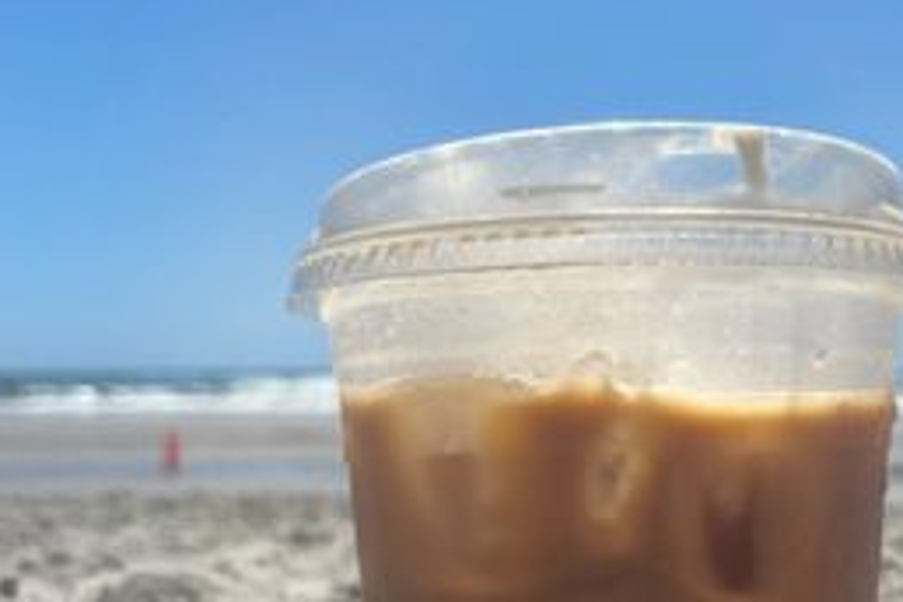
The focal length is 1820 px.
What distance separates the plastic lid from the camera? Tell me briefly. I'd estimate 28 cm.
What would a ruler say the plastic lid is, lengthwise? Tell me briefly. 9 cm.
How far is the plastic lid located at (621, 208) from the iced coffee cup located at (631, 544)? Tell me briefly. The distance is about 5 cm.
